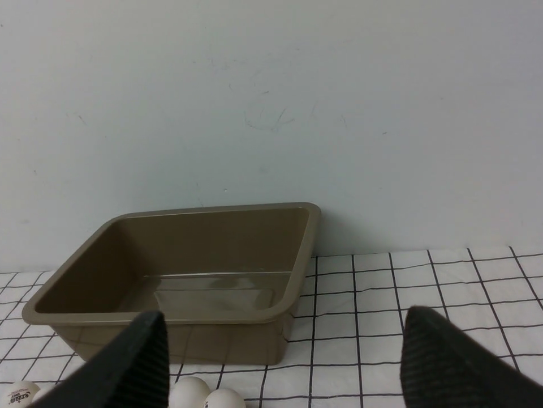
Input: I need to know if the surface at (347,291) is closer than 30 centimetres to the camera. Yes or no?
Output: No
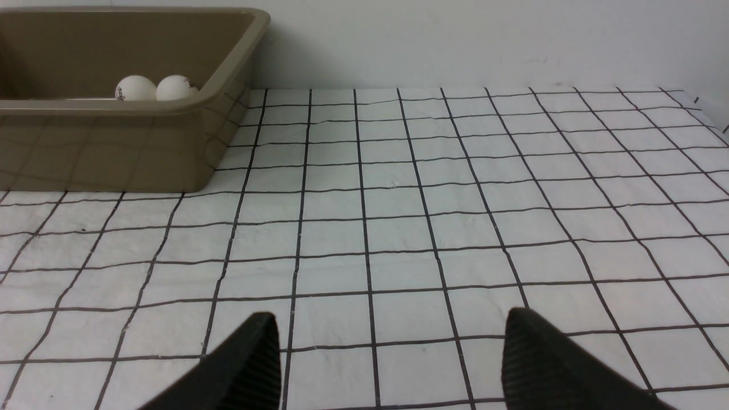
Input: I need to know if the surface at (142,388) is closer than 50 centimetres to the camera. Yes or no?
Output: Yes
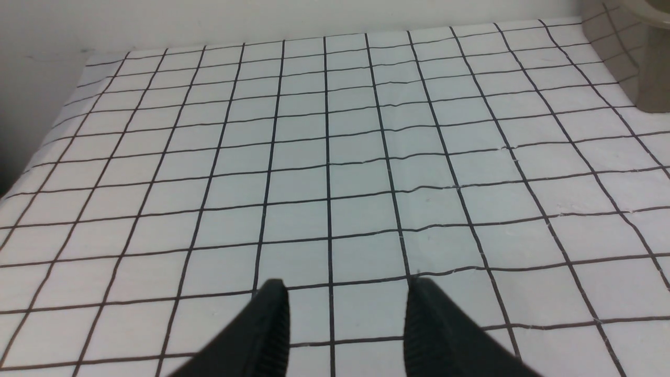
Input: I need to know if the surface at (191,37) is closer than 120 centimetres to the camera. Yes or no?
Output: Yes
